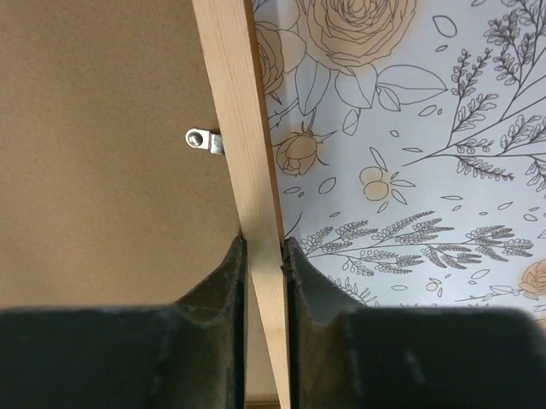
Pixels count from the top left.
- Between pixel (310, 119) and pixel (65, 233), how far is it, in m? Digits only.
= 0.133
- Can you tell how far pixel (333, 311) is from the camera, in m? Digits only.
= 0.071
- Estimate depth: pixel (65, 233). Answer in m. Digits only.
= 0.166
